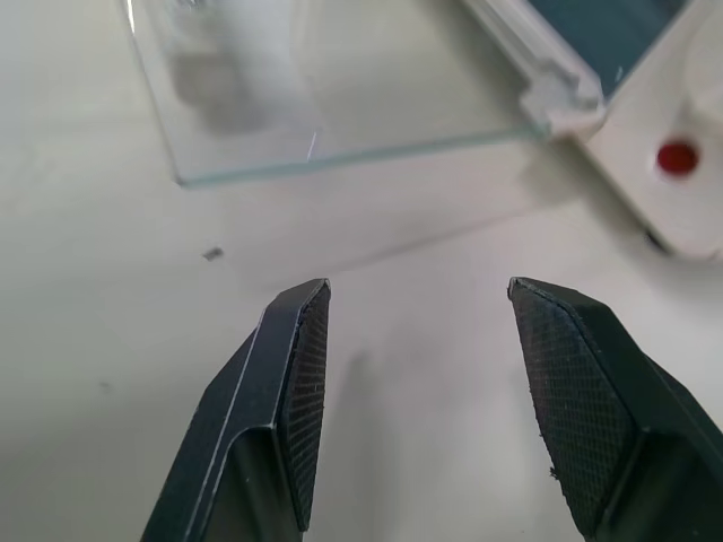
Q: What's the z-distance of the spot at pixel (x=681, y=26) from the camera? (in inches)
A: 5.0 inches
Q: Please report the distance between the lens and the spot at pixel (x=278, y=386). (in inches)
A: 2.5 inches
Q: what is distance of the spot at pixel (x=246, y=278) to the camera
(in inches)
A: 5.7 inches
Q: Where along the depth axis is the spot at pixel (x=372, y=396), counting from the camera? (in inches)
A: 5.0 inches
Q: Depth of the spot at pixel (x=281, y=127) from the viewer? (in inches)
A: 7.4 inches
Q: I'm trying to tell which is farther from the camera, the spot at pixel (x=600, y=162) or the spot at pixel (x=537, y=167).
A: the spot at pixel (x=537, y=167)
